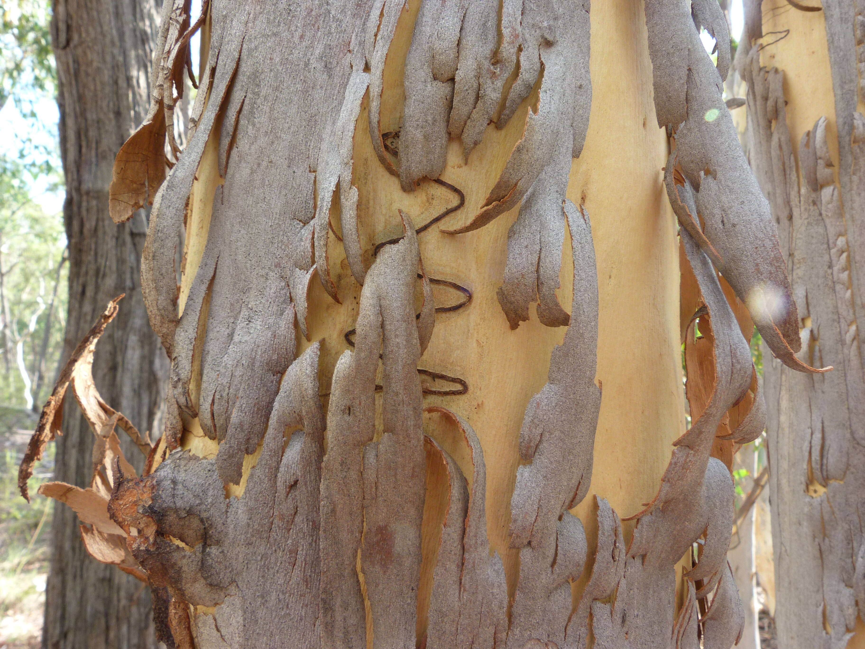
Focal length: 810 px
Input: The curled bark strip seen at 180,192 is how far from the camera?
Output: 342 mm or so.
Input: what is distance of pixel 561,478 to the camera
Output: Roughly 304 mm from the viewpoint.
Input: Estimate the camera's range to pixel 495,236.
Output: It's roughly 315 mm from the lens.
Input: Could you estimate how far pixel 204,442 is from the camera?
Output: The camera is 329 mm from pixel 204,442.
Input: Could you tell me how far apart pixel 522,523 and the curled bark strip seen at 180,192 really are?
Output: I'd say 195 mm.
